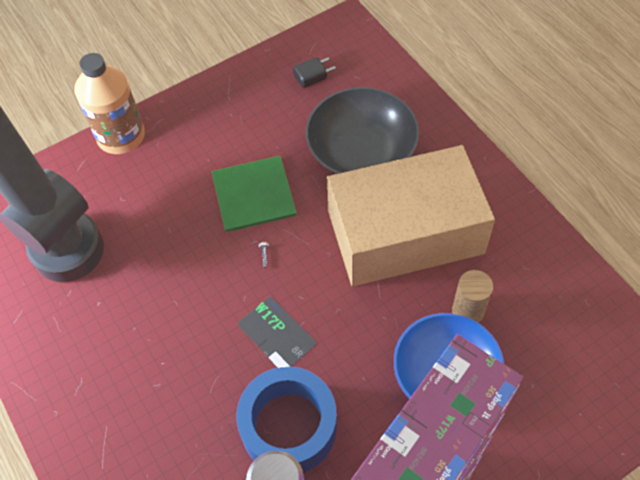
How wide does the tile at (253,194) measure? Reply in plain English. The tile at (253,194) is roughly 93 mm across.
How wide does the box at (409,215) measure? Reply in plain English. The box at (409,215) is roughly 186 mm across.
How wide does the card at (276,333) measure? Reply in plain English. The card at (276,333) is roughly 52 mm across.
How wide does the bottle at (108,105) measure? Reply in plain English. The bottle at (108,105) is roughly 65 mm across.
